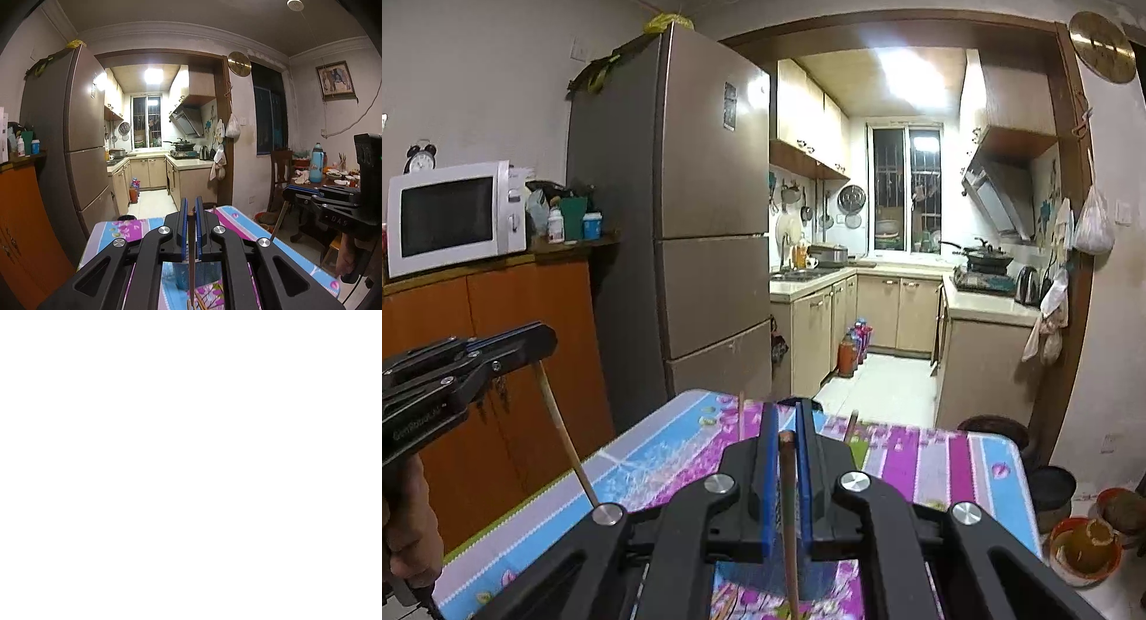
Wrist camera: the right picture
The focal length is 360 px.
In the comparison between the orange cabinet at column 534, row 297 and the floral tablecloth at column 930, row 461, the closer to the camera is the floral tablecloth.
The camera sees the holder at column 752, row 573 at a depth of 33 cm.
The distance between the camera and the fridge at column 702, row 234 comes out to 108 cm.
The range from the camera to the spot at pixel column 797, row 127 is 212 cm.
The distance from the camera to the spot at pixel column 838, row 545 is 6 cm.
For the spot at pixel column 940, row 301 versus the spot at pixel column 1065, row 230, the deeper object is the spot at pixel column 940, row 301.
